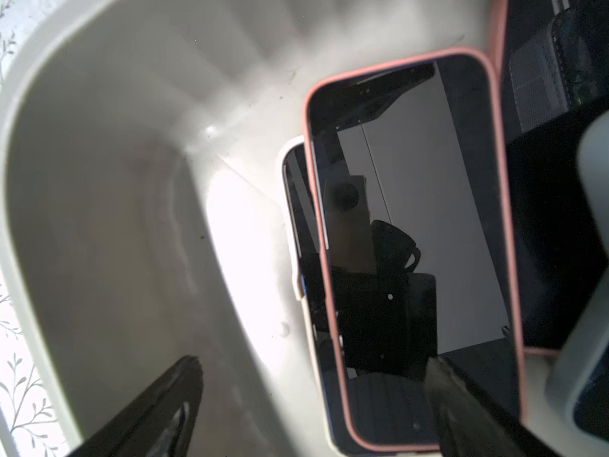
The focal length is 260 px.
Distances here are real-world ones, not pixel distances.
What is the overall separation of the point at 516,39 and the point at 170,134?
15.7 centimetres

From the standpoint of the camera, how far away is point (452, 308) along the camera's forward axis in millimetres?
109

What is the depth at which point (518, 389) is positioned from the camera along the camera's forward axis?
103 millimetres

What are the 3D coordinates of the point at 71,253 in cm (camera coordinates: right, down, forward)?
(-9.0, 0.9, 10.3)

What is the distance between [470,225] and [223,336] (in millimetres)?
134

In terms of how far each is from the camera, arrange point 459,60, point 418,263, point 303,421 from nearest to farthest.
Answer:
point 459,60 → point 418,263 → point 303,421

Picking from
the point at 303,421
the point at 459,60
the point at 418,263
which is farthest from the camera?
the point at 303,421

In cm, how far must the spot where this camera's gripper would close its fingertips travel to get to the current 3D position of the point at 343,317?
2.8

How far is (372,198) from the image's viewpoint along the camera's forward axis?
11.2 centimetres

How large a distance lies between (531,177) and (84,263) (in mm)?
184

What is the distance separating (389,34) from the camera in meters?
0.111

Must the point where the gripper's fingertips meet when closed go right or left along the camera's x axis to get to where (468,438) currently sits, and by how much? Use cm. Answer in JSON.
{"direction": "right", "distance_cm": 4.5}

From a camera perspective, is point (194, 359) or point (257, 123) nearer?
point (194, 359)

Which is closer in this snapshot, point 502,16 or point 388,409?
point 502,16

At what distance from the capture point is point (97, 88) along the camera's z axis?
0.329ft

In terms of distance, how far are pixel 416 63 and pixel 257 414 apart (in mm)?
177

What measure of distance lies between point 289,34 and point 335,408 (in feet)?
0.528

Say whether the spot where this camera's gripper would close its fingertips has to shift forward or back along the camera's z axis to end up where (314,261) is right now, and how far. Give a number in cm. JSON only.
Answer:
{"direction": "forward", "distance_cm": 2.4}

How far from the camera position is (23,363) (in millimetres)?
181

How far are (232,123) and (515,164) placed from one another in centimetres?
12.9

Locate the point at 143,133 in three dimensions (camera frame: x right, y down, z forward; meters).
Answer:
(-0.075, -0.042, 0.123)

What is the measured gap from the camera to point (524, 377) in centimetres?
10.3

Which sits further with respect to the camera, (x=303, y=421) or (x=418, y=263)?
(x=303, y=421)

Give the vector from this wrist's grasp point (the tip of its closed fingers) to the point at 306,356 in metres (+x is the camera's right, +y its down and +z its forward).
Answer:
(-0.004, 0.016, 0.046)

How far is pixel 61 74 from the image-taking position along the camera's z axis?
0.091 metres

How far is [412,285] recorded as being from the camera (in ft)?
0.368

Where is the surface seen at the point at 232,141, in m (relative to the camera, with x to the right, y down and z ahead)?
(-0.036, -0.041, 0.132)
